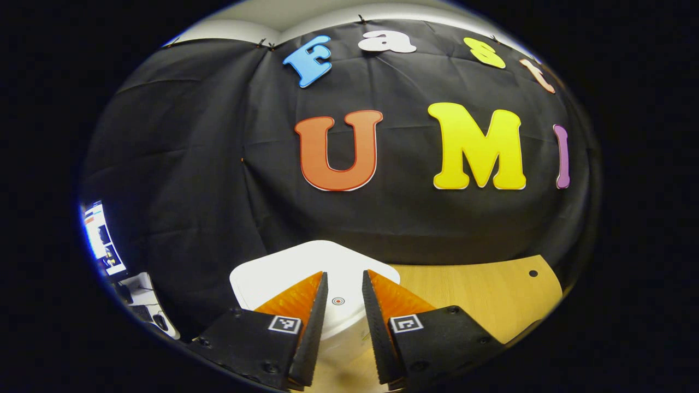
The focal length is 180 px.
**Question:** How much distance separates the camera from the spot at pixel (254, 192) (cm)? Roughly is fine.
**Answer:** 64 cm.

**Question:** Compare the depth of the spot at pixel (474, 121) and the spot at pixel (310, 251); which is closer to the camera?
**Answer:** The spot at pixel (310, 251).

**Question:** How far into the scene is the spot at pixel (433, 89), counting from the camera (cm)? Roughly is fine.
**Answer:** 39 cm.

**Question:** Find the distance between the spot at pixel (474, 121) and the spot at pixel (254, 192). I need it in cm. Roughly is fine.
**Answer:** 84 cm.

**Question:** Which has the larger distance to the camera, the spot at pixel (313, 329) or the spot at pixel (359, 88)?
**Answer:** The spot at pixel (359, 88).

